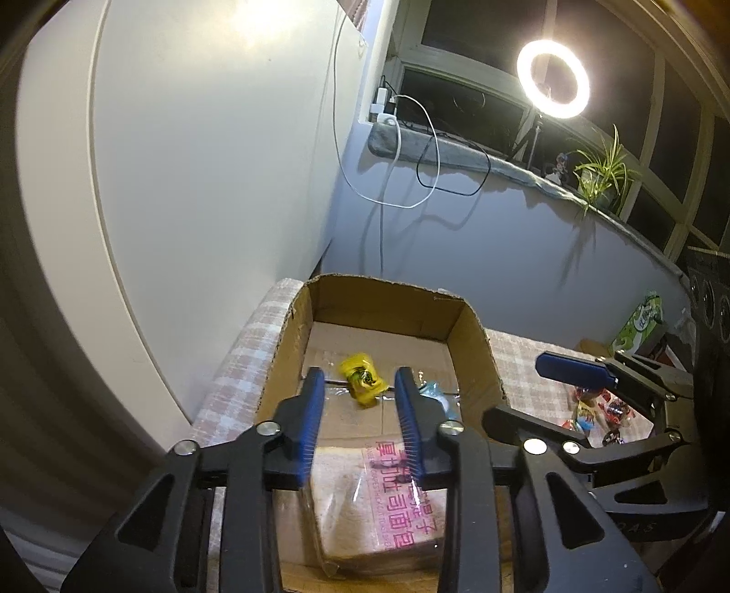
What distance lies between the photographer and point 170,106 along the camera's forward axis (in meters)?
0.096

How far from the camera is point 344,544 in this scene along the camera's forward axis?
113 mm

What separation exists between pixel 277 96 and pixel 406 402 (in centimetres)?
27.4

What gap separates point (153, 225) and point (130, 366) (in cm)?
8.1

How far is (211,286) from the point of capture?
208 mm

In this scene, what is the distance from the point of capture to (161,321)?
15.0 cm

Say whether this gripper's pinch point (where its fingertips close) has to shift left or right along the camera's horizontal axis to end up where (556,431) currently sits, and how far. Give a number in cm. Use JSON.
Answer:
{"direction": "right", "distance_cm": 7.9}

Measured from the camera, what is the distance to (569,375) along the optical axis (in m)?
0.141

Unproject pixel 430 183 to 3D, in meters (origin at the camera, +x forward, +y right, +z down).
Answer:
(0.626, 0.171, -0.293)

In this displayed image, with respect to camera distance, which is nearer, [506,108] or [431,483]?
[431,483]

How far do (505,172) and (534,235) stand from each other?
7.80 inches

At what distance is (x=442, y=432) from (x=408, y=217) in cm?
67.7

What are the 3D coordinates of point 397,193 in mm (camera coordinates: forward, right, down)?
(658, 94, -274)

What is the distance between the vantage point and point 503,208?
626mm

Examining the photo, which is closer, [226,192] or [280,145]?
[226,192]

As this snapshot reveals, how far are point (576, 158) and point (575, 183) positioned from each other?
0.147 meters

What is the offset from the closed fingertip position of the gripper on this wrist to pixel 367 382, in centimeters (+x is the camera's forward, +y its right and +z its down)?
(10.2, 0.7, 3.2)

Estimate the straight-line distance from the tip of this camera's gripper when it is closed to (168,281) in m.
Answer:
0.133

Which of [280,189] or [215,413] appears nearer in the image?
[215,413]

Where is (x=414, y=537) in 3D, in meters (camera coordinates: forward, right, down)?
(0.118, 0.031, 0.135)

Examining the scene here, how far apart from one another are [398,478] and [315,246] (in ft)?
1.596

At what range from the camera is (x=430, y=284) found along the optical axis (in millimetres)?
795

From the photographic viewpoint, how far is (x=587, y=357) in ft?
1.132

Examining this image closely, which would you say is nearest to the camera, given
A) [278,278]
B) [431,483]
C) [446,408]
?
[431,483]

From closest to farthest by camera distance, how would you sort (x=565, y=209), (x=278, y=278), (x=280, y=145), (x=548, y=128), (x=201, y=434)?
(x=201, y=434) < (x=280, y=145) < (x=278, y=278) < (x=565, y=209) < (x=548, y=128)

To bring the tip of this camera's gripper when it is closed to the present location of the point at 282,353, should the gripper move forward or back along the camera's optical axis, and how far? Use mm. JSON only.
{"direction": "forward", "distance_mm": 68}

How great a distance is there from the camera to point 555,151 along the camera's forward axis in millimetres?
1033
